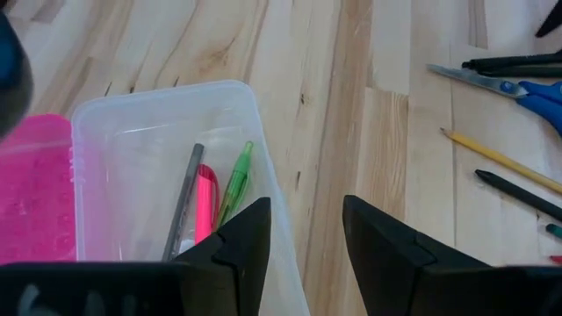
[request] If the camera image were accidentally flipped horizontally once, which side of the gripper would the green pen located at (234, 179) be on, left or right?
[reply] Right.
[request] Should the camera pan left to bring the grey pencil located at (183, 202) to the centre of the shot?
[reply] Yes.
